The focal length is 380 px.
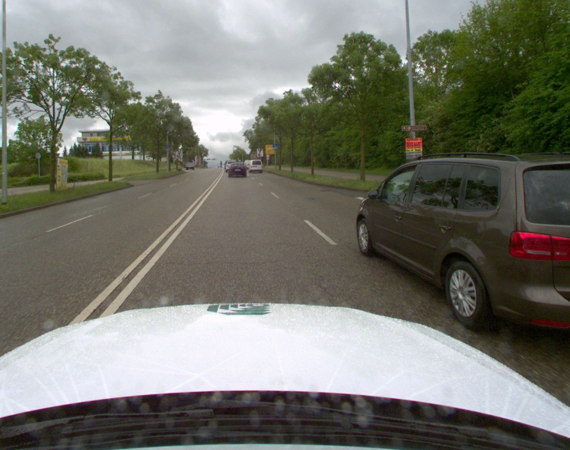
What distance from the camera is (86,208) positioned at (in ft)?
44.8

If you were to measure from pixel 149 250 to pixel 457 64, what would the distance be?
1922 cm

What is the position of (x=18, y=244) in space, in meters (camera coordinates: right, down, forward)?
(-5.56, 0.43, 7.41)

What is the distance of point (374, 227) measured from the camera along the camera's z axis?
607 cm

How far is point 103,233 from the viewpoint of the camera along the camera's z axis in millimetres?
8187

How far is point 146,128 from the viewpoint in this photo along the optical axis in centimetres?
4349

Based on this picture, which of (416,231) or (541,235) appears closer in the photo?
(541,235)

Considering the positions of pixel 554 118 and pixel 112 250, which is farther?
pixel 554 118

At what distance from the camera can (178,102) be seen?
1759 inches

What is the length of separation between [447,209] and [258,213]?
751cm

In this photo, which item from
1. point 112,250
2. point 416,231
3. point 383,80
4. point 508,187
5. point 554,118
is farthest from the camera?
point 383,80

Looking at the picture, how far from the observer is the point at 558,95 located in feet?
48.5

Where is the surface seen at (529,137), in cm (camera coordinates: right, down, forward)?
(934, -344, 1585)

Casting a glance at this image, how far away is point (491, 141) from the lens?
1925cm

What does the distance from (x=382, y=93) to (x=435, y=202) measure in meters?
17.2

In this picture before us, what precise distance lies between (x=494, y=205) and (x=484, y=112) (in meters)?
19.8

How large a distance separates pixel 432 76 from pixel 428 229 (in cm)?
2742

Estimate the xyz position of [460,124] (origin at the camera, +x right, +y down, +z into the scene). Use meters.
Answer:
(9.42, -5.50, 21.69)

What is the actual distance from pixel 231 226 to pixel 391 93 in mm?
14326

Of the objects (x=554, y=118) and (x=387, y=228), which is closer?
(x=387, y=228)

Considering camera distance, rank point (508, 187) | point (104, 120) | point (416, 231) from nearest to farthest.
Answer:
point (508, 187)
point (416, 231)
point (104, 120)

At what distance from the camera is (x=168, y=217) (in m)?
10.7

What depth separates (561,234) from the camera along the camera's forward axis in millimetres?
2894
